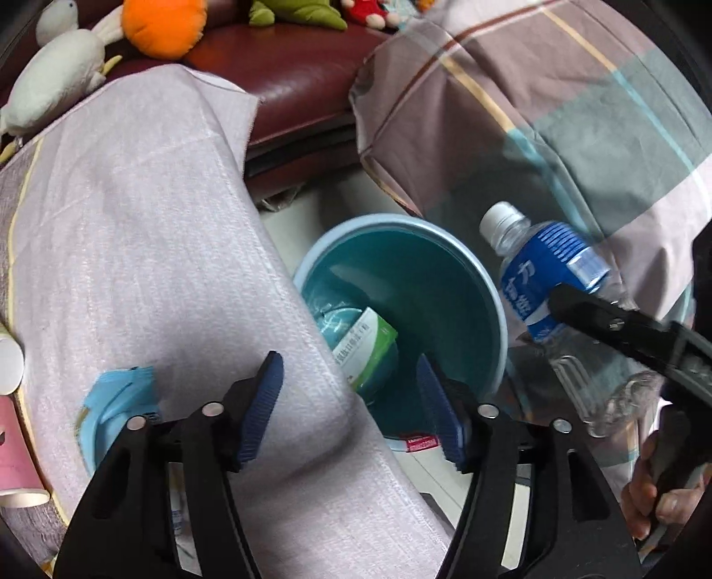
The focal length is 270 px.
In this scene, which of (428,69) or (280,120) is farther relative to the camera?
(280,120)

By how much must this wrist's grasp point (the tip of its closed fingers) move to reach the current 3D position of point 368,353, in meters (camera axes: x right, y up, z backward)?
(0.035, -0.075, -0.333)

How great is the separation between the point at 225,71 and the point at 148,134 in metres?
0.322

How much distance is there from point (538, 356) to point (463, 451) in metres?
0.375

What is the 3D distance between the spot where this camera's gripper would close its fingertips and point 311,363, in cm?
3.0

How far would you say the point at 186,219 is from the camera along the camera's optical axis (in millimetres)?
160

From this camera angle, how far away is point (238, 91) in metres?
0.327

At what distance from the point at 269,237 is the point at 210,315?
69 millimetres

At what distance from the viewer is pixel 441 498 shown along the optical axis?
56.7 centimetres

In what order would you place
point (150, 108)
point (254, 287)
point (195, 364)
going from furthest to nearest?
1. point (150, 108)
2. point (254, 287)
3. point (195, 364)

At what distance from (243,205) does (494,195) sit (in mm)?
273

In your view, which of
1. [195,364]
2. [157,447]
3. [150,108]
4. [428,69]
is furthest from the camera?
[428,69]

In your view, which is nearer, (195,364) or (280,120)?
(195,364)

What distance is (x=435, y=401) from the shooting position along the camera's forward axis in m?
0.088

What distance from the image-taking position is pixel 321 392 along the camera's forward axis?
0.479 ft

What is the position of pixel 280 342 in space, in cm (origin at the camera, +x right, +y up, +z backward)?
(-3.9, -3.0, -15.0)

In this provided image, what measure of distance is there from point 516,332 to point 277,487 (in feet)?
1.027

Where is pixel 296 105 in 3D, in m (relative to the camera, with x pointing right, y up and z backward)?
(-0.093, 0.326, -0.398)

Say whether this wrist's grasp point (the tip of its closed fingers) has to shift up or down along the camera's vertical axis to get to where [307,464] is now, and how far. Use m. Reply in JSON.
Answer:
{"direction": "down", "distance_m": 0.062}

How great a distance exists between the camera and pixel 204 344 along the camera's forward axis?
13.9cm

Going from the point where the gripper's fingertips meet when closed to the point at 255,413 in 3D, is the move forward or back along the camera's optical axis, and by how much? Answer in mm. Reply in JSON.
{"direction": "back", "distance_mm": 52}

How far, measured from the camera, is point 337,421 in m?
0.143

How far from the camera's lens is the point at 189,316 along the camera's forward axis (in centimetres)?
14.1

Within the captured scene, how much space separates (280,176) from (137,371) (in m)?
0.556

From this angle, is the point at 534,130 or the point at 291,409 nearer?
the point at 291,409

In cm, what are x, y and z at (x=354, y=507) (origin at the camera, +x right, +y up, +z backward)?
(0.4, -12.9, -12.4)

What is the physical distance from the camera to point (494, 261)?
0.315 metres
